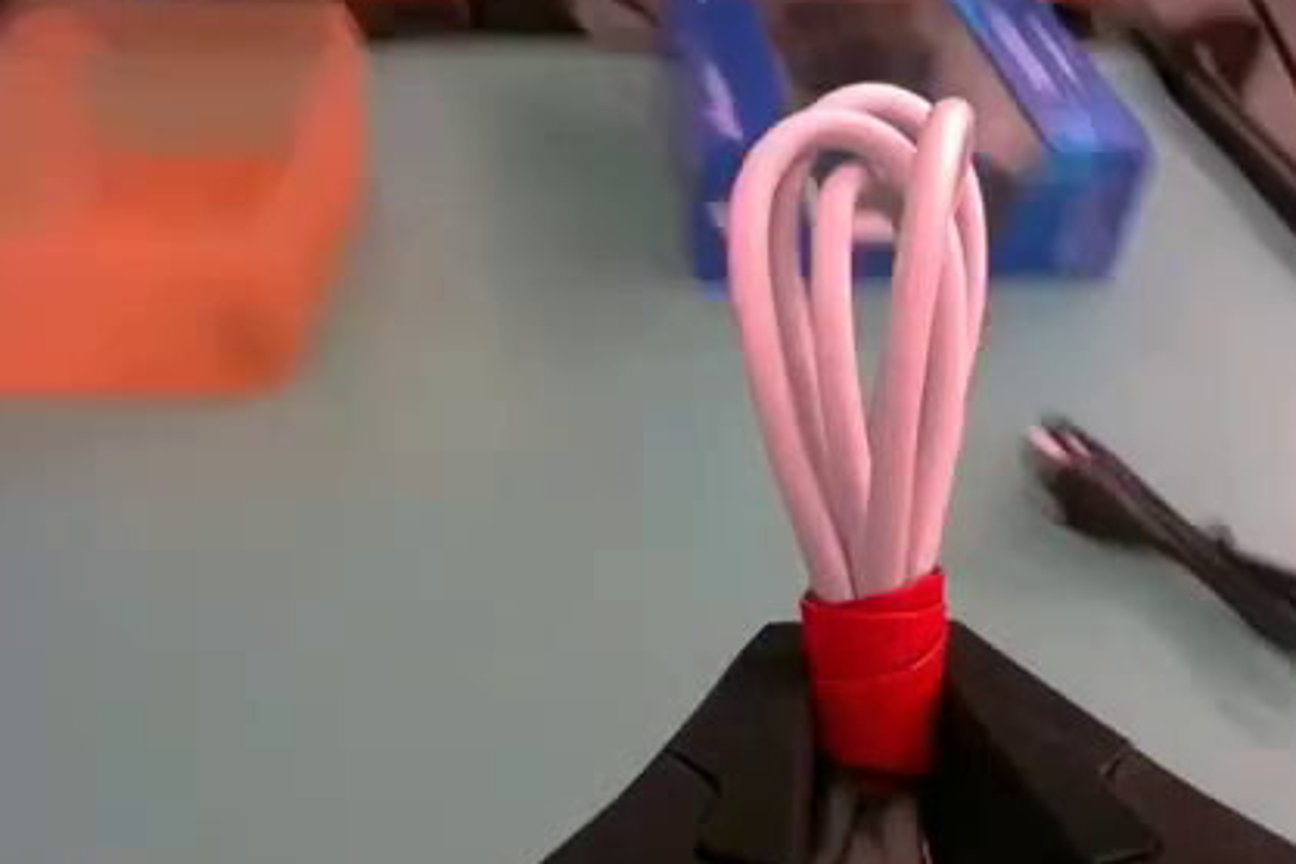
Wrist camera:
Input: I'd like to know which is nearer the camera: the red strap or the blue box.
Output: the red strap
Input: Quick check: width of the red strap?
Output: about 12 mm
